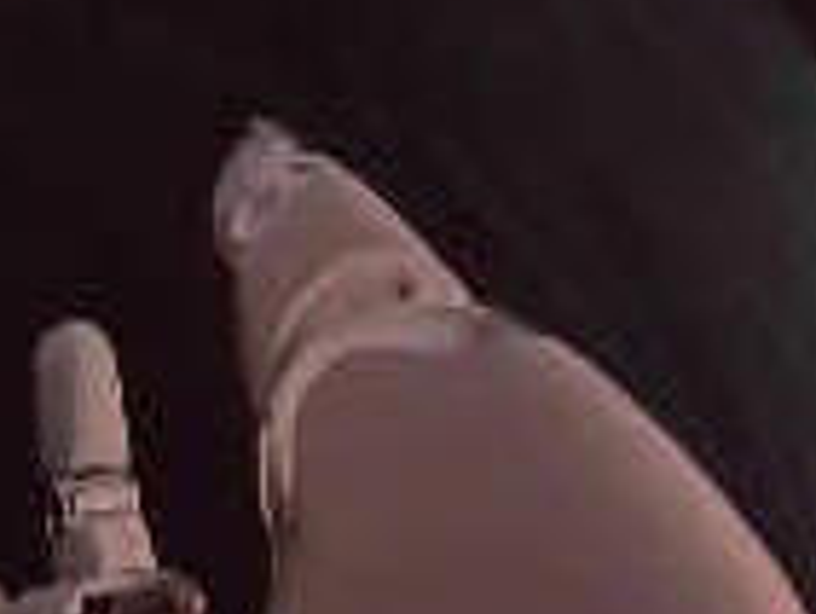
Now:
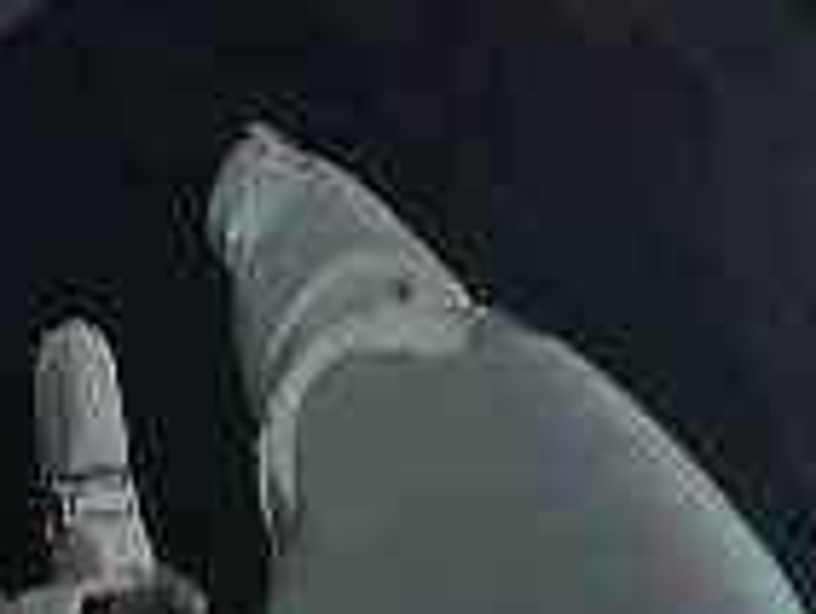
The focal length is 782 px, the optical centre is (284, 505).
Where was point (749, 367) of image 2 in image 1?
[716, 357]
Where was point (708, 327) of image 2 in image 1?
[675, 316]
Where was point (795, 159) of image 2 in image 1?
[765, 149]
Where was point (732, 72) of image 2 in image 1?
[703, 61]
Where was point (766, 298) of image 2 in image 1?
[734, 288]
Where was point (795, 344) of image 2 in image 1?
[763, 335]
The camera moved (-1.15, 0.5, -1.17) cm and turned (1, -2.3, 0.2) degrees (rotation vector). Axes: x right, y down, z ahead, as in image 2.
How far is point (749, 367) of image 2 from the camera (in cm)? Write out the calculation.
Same point in image 1: (716, 357)
Lens distortion: too large to triangulate
Depth ~ 114.1 cm
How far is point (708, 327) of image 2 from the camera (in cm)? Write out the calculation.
Same point in image 1: (675, 316)
Lens distortion: too large to triangulate
Depth ~ 111.5 cm
